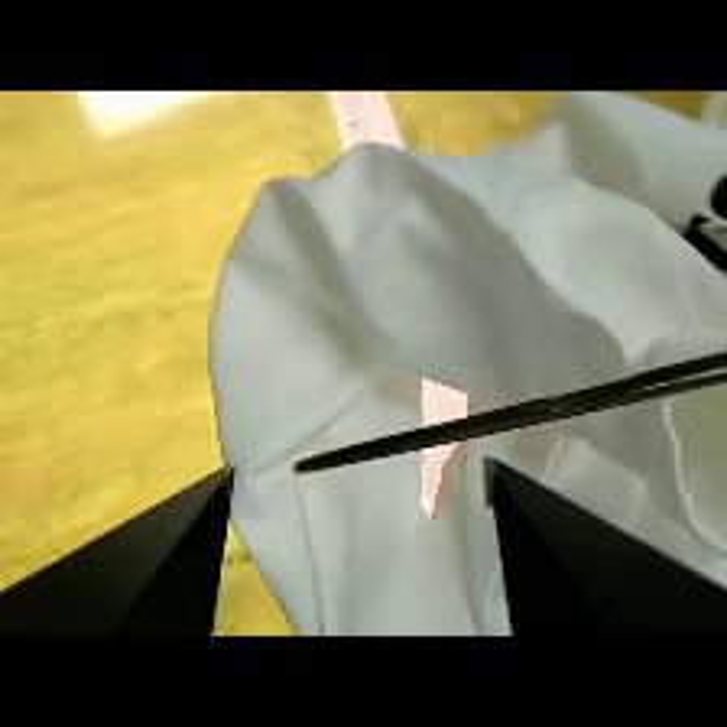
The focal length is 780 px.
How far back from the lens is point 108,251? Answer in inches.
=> 16.2 in from the camera.
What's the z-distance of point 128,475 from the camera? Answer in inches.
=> 16.3 in or so.
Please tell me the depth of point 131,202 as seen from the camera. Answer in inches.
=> Roughly 16.3 in from the viewpoint.
